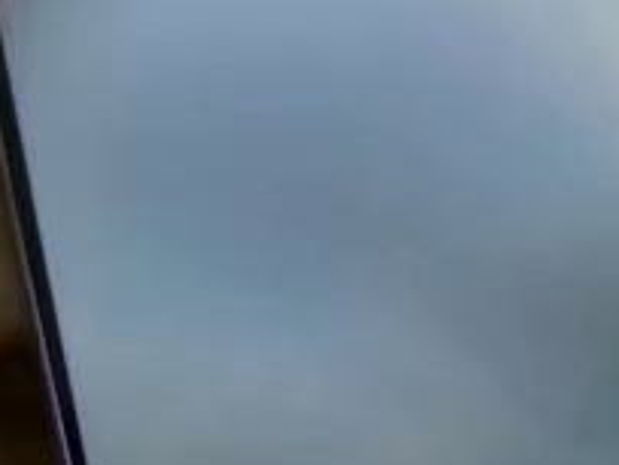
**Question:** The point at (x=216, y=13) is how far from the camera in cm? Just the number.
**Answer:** 7

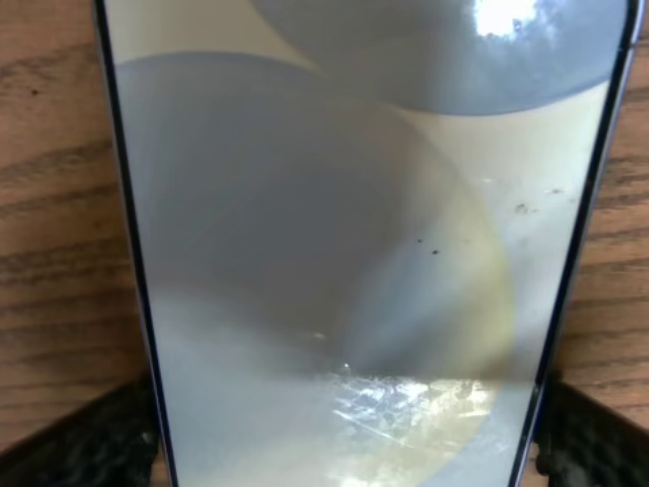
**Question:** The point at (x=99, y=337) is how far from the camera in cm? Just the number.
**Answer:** 10

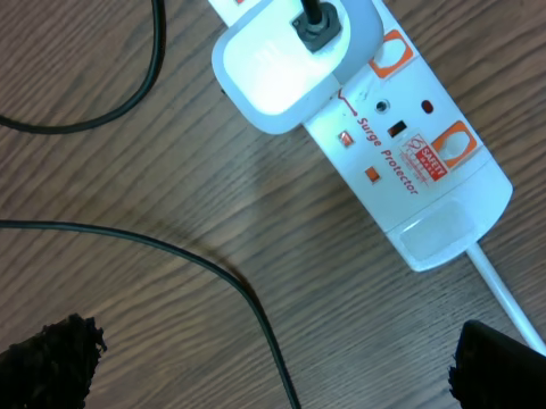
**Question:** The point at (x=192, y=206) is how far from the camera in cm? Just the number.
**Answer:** 23

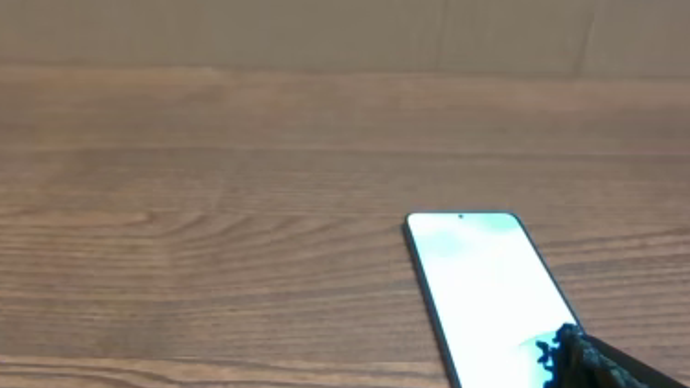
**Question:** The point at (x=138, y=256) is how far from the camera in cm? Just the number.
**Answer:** 36

